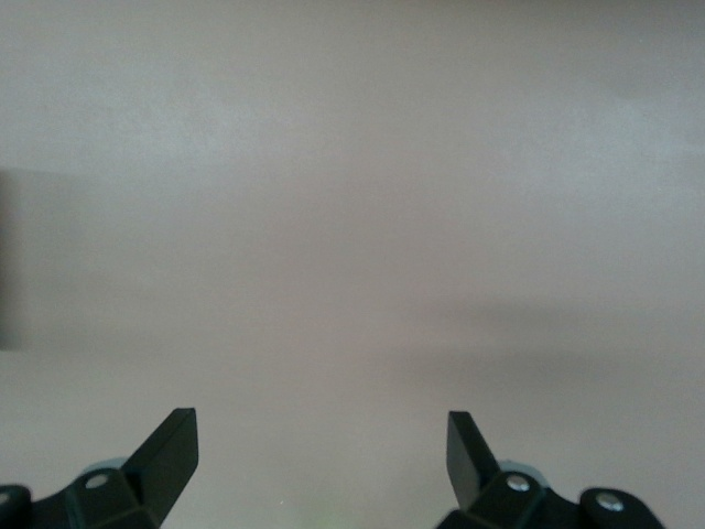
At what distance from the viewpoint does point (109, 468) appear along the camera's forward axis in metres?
0.114

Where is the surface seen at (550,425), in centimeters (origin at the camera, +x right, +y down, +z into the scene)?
(28.9, 23.7, 62.8)

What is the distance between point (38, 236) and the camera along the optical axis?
582 mm

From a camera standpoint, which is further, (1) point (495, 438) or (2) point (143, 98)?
(1) point (495, 438)

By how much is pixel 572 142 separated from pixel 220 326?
54.4cm

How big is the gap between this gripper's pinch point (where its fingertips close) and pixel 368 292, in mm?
434

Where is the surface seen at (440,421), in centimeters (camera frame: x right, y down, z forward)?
(12.5, 22.9, 62.6)

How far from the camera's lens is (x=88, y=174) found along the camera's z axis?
57.0cm

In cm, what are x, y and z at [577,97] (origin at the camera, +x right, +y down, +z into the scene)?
(29.4, -22.3, 55.8)

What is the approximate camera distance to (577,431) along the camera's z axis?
630 mm

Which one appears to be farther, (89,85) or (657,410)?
(657,410)

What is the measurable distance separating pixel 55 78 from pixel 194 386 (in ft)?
1.484

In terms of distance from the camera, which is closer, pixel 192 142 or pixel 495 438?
pixel 192 142

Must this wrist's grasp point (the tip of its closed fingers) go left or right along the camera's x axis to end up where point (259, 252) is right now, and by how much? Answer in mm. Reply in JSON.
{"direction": "left", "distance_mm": 121}

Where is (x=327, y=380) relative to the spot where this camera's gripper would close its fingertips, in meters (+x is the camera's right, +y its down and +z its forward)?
(-0.029, 0.106, 0.452)

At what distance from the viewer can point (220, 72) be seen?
552 millimetres

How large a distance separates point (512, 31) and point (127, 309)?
64.1cm

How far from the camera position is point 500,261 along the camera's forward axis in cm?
59.1

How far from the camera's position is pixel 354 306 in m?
0.599

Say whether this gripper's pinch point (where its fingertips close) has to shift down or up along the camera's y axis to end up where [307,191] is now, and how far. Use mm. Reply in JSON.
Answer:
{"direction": "up", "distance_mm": 161}

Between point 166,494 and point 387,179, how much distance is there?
0.494 m

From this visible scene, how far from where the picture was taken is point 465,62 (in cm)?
55.1

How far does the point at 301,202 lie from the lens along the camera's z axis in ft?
1.893

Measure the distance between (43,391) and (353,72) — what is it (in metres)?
0.630

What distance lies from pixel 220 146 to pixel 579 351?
1.898 ft
